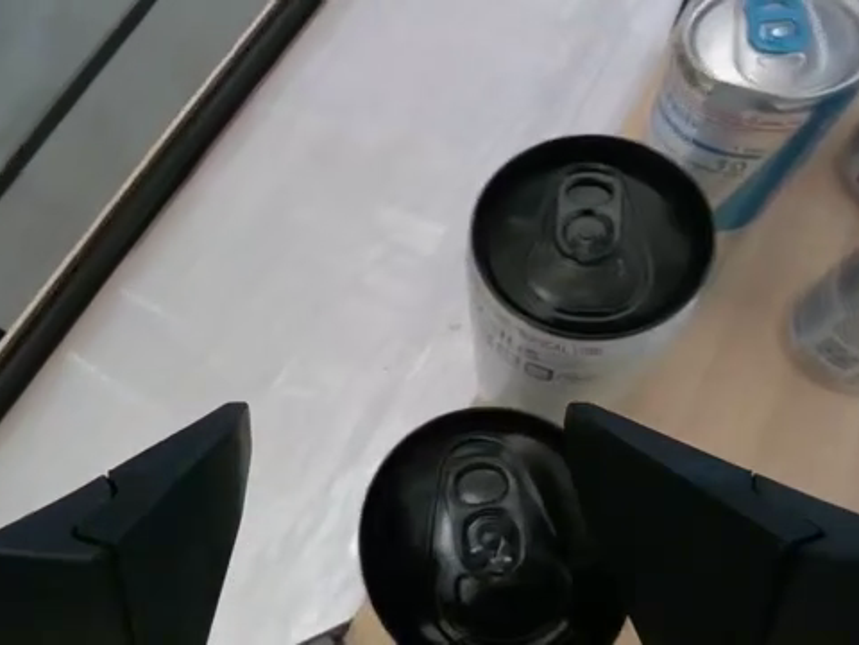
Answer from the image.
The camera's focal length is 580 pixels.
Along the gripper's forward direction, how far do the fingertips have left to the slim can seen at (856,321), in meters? 0.105 m
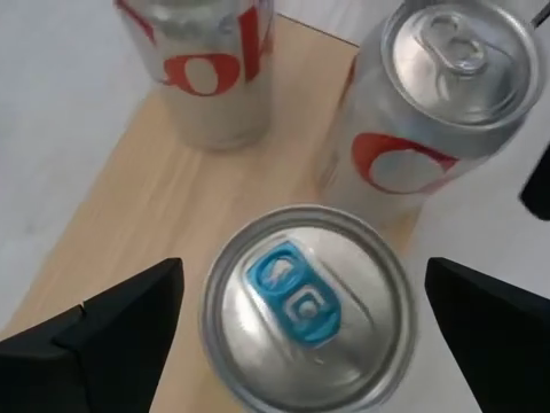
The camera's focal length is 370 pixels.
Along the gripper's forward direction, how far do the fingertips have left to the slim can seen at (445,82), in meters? 0.037 m
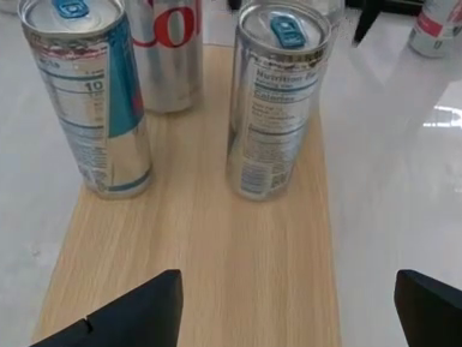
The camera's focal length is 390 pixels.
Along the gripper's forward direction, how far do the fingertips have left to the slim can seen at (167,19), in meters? 0.223 m
